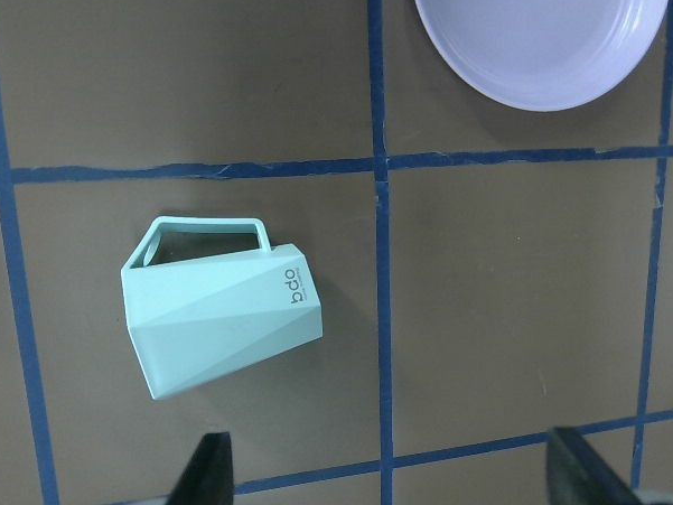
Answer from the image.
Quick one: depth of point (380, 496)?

421mm

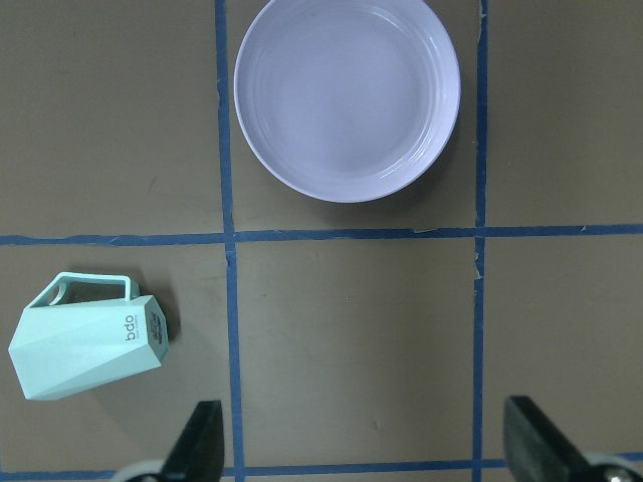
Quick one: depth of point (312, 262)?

453mm

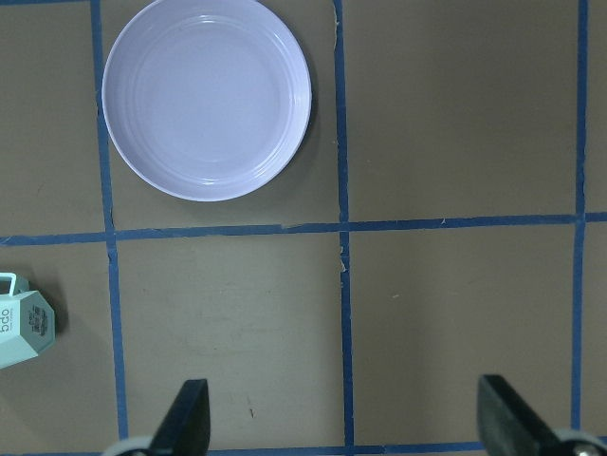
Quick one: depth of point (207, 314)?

465mm

